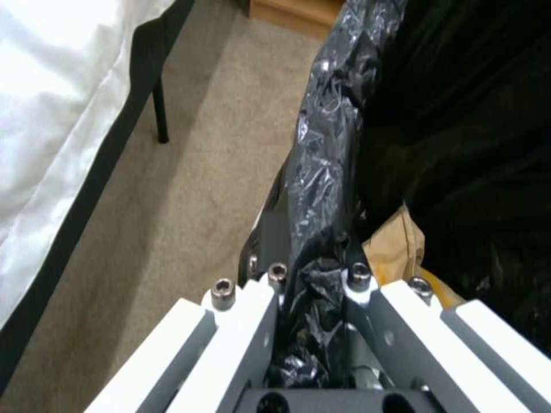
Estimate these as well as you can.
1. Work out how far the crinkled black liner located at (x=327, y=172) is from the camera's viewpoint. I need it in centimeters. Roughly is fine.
around 11 centimetres
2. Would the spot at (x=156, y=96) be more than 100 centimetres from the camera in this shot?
no
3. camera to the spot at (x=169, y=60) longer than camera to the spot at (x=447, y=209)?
yes
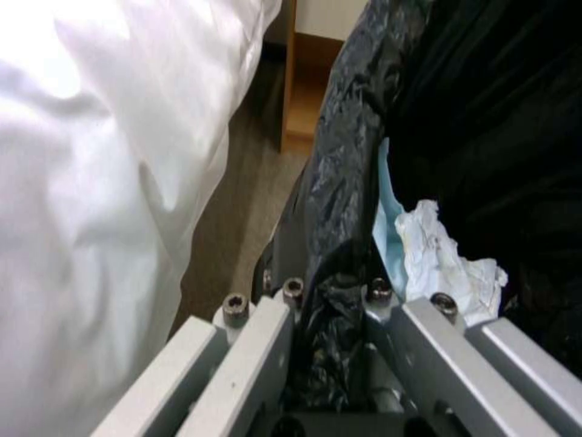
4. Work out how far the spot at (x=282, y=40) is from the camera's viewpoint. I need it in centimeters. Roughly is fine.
around 108 centimetres
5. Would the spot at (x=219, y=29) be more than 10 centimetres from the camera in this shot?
yes
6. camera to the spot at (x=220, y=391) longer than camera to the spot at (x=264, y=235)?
no
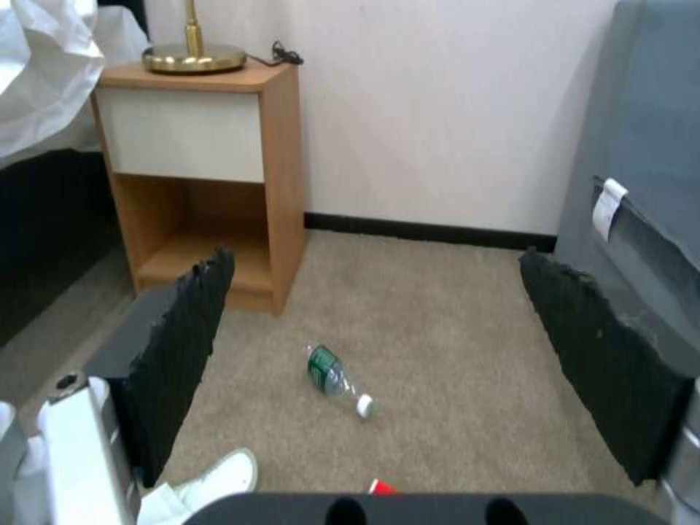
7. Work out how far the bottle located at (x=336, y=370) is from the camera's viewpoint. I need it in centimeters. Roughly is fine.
around 73 centimetres
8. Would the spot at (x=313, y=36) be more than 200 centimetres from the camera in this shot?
no
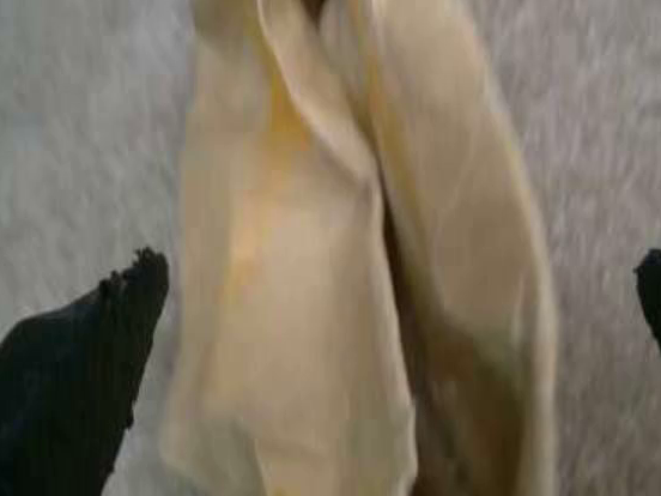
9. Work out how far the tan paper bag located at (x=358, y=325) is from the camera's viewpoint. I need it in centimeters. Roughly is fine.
around 13 centimetres
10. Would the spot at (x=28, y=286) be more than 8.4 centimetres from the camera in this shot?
yes
